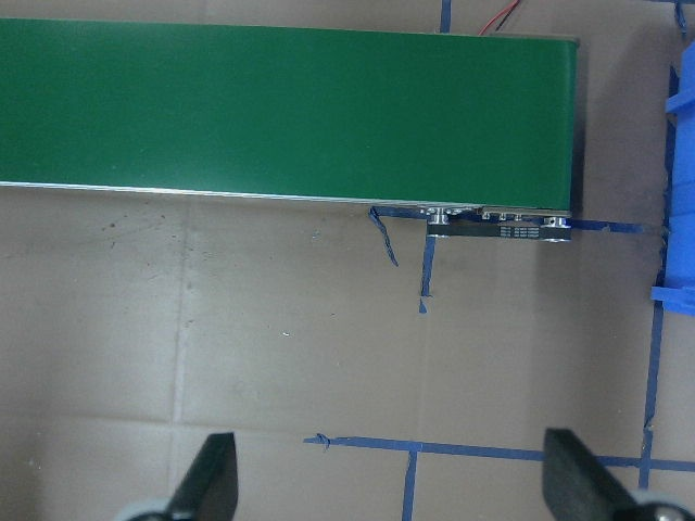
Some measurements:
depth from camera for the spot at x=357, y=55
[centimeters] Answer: approx. 45.0 cm
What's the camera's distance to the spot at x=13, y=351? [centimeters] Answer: approx. 52.7 cm
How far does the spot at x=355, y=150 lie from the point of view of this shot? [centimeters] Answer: approx. 45.0 cm
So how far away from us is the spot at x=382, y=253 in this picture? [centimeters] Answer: approx. 52.0 cm
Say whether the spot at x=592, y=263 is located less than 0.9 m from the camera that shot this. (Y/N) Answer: Y
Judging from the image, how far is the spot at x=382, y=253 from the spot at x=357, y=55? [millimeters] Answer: approx. 192 mm
